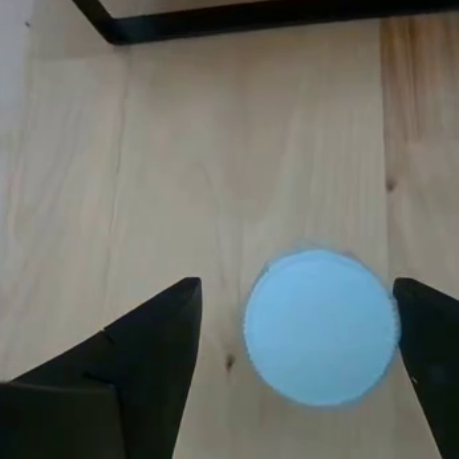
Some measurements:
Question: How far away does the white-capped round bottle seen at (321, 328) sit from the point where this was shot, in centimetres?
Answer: Somewhere near 7.4 cm.

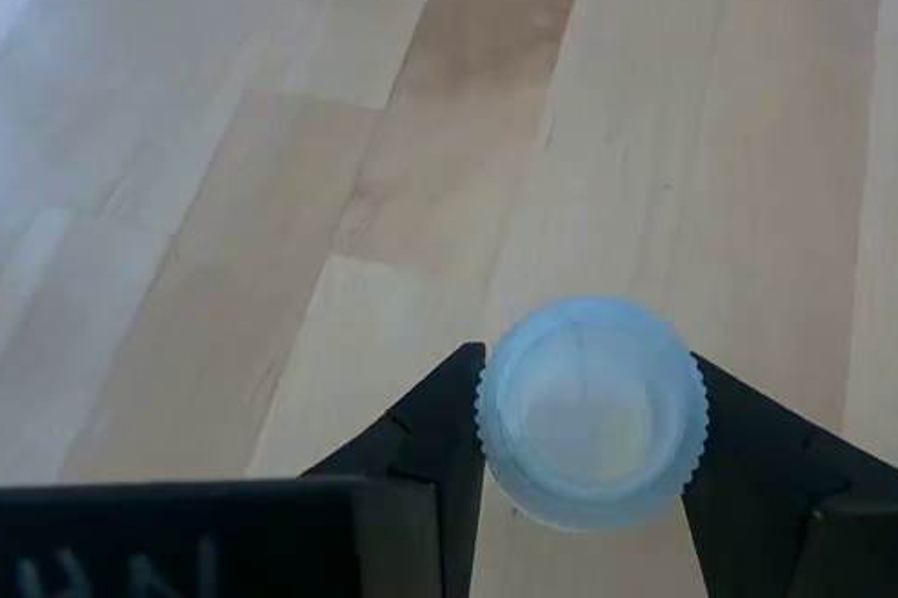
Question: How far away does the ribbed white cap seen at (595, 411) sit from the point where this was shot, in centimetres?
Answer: Somewhere near 8.0 cm.

